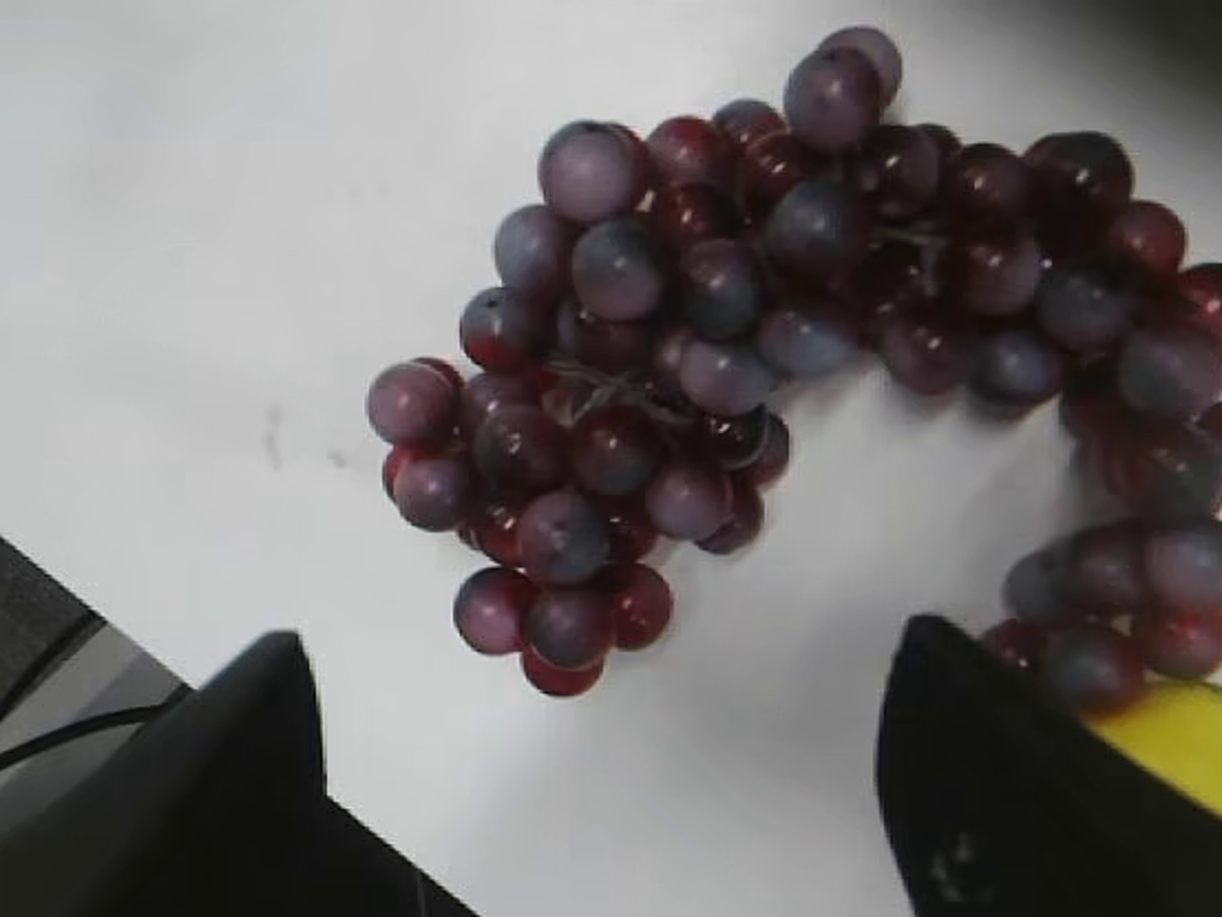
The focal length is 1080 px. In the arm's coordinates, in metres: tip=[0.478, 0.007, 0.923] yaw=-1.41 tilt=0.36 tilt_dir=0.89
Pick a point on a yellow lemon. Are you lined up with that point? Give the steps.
Yellow lemon: pixel (1218, 763)
Spot straight below the gripper: (717, 535)
Error right in the picture ≈ 0.089 m
Error up in the picture ≈ -0.033 m
Picture right, in the arm's axes = (cos(yaw), sin(yaw)) = (cos(-1.41), sin(-1.41)) = (0.160, -0.987)
Picture up, in the arm's axes = (-sin(yaw), cos(yaw)) = (0.987, 0.160)
Move = error right × picture right + error up × picture up = 0.089 × (0.160, -0.987) + (-0.033) × (0.987, 0.160) = (-0.018, -0.093) m
Target = tip + move = (0.478, 0.007) + (-0.018, -0.093) = (0.460, -0.086) m
Distance to move = √((-0.018)² + (-0.093)²) = 0.095 m
Lined up (within 0.02 m)? 0.095 ≥ 0.02, so no
